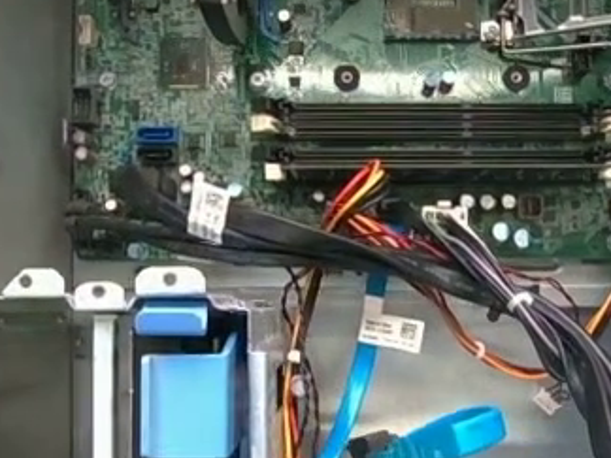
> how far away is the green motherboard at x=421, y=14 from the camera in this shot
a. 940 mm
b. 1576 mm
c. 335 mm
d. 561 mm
c
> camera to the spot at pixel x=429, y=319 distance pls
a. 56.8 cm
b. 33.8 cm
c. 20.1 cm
b
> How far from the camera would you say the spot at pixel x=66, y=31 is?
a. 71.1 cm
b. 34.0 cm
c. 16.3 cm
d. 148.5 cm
b
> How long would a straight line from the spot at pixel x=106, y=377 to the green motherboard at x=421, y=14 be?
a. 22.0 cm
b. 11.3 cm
a
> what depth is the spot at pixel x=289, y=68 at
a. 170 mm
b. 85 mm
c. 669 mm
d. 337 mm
d
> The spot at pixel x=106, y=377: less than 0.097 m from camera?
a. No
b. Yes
a
